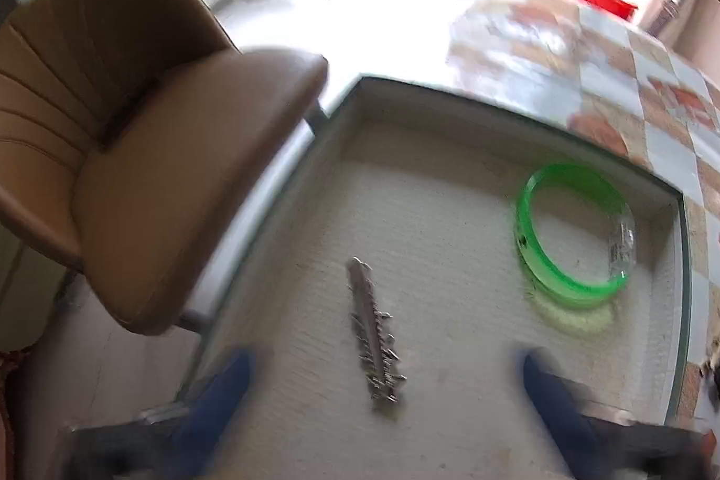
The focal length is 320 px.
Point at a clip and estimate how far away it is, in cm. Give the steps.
Position in the image: (377, 337)
Opposite edges: (355, 258), (391, 401)
Apparent size = √((391 - 355)² + (401 - 258)²) = 147 px
Actual size ≈ 6.7 cm
Distance from the camera = focal length · actual size / apparent size = 320 · 6.7 / 147 = 14.6 cm
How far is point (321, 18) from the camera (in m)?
1.195
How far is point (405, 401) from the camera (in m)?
0.130
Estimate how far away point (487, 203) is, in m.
0.161
